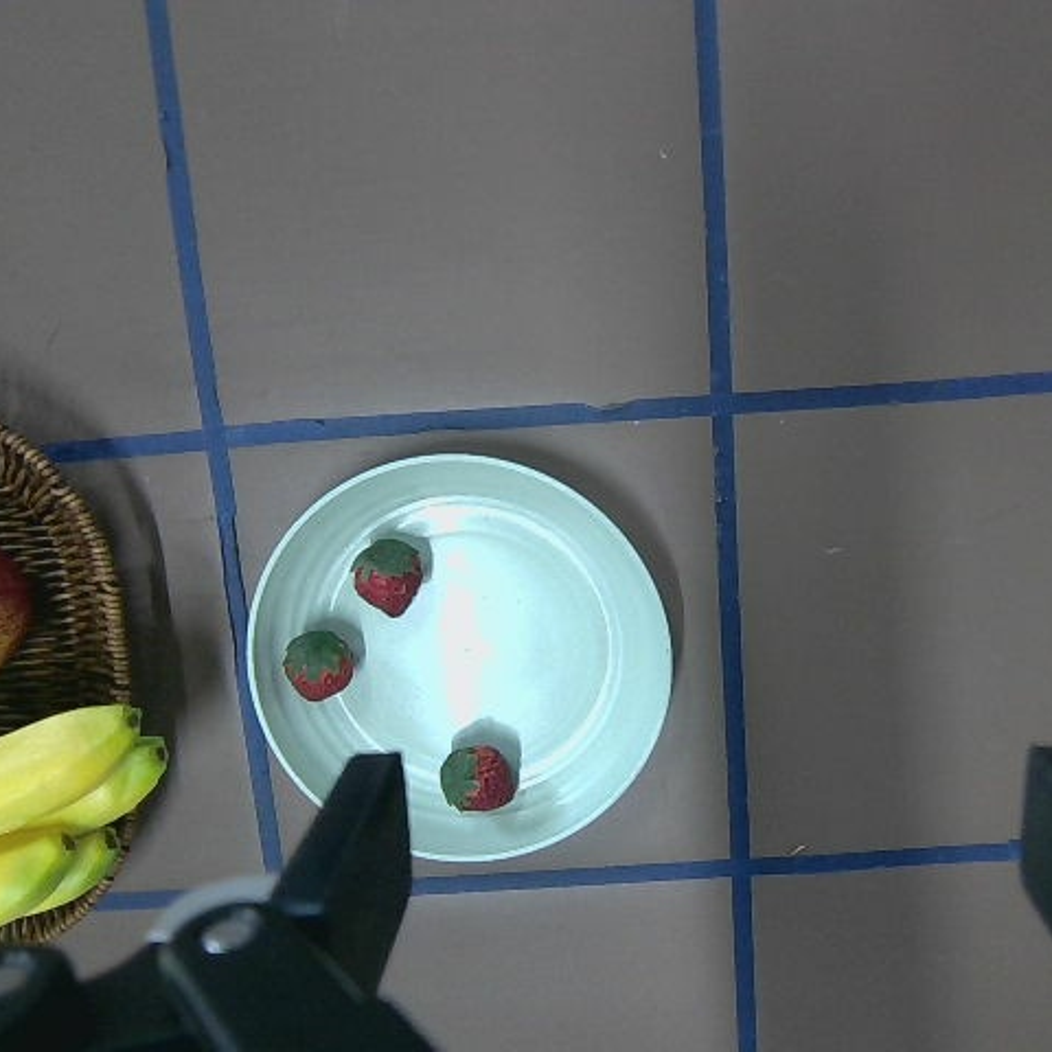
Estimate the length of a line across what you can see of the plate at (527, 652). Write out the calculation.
Physical size ~ 19.7 cm
Opposite edges: (270, 557), (649, 750)
Size in pixels = sqrt((649 - 270)**2 + (750 - 557)**2) = 425 px
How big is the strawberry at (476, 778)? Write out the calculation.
Physical size ~ 3.6 cm
Opposite edges: (441, 778), (516, 778)
Size in pixels = 516 - 441 = 75 px
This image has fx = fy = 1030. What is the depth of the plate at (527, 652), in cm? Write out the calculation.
Distance from the camera = focal length * physical size / size in pixels = 1030 * 19.7 / 425 = 47.7 cm
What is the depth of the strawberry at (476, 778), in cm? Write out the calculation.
Distance from the camera = focal length * physical size / size in pixels = 1030 * 3.6 / 75 = 49.4 cm
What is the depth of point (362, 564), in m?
0.463
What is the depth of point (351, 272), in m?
0.466
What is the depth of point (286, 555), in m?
0.468
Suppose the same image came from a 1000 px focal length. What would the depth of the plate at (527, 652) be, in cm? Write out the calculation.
Distance from the camera = focal length * physical size / size in pixels = 1000 * 19.7 / 425 = 46.4 cm
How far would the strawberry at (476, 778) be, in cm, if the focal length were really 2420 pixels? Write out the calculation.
Distance from the camera = focal length * physical size / size in pixels = 2420 * 3.6 / 75 = 116.2 cm
